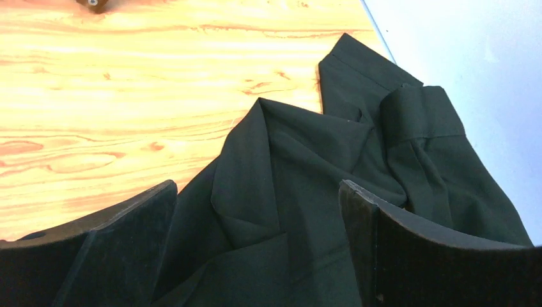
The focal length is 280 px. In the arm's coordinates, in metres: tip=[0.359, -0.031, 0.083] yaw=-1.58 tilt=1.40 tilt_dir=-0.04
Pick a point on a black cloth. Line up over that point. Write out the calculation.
Black cloth: at (307, 153)
Spot straight below the gripper: (247, 212)
Offset right in the picture ≈ 0.044 m
Offset up in the picture ≈ 0.047 m
Picture right, in the arm's axes = (cos(yaw), sin(yaw)) = (cos(-1.58), sin(-1.58)) = (-0.009, -1.000)
Picture up, in the arm's axes = (-sin(yaw), cos(yaw)) = (1.000, -0.009)
Move = offset right × picture right + offset up × picture up = 0.044 × (-0.009, -1.000) + 0.047 × (1.000, -0.009) = (0.047, -0.044) m
New position = tip + move = (0.359, -0.031) + (0.047, -0.044) = (0.406, -0.075) m
Length of the move = √(0.047² + (-0.044)²) = 0.064 m
Lined up before moving (within 0.02 m)? 0.064 ≥ 0.02, so no
